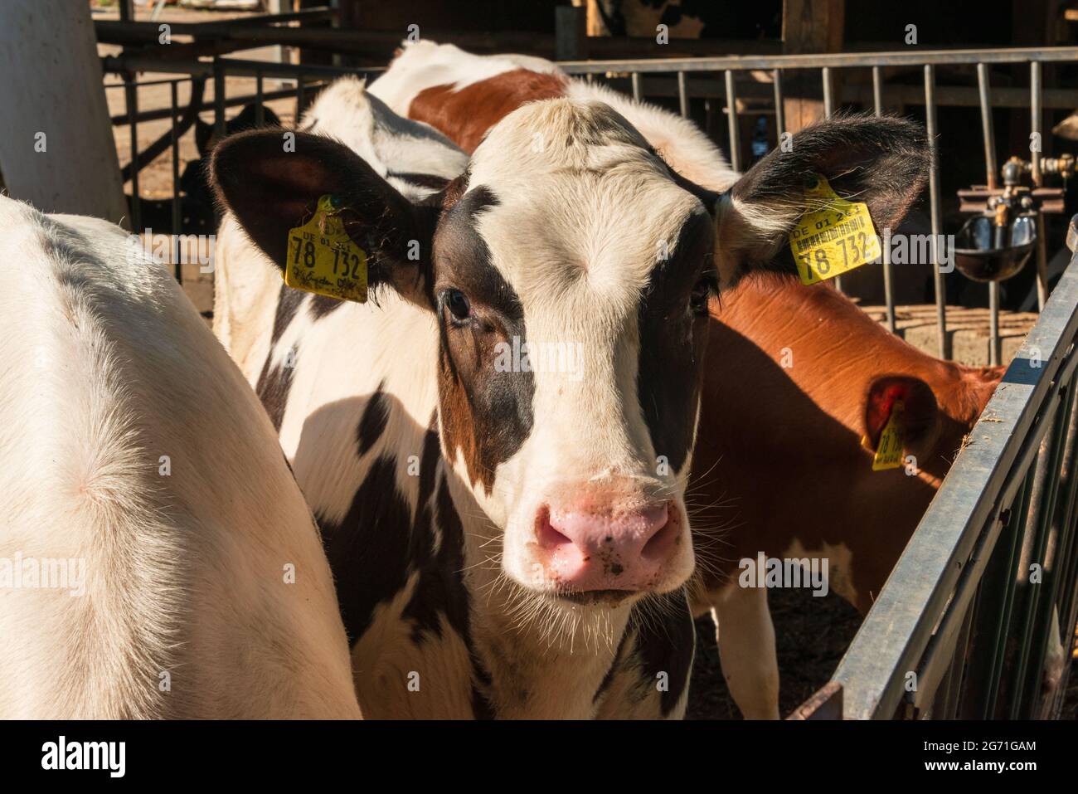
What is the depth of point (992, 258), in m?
4.461
